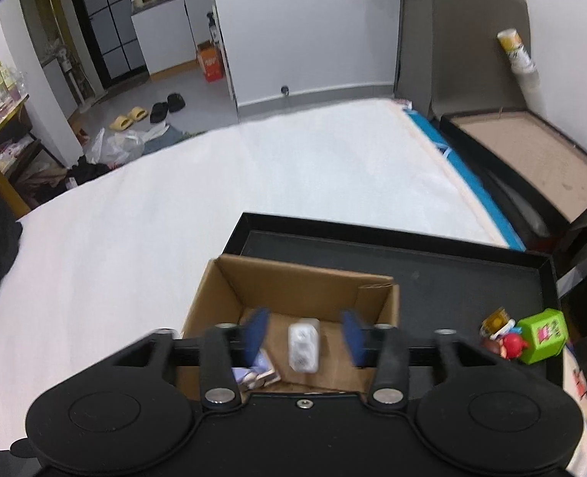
In this picture, how far from the camera is the box located at 297,291? Measure in inches. Leave out the unit.
9.8
Which is nearer in depth, the white plug located at 303,348 or the tray located at 469,283?
white plug
Tell which is farther away: the spot at pixel 353,143 or the green cube toy located at 542,335.
spot at pixel 353,143
I'd like the distance from the camera to the spot at pixel 507,108. Measure in inches. Leave out the unit.
21.9
Where along the depth axis is the spot at pixel 81,118, counting from the camera? Measure in inches. Leave out the unit.
79.9
Estimate the distance that separates the box located at 297,291 and the green cube toy located at 542,335. Measure in inches. Leave out the unit.
10.4
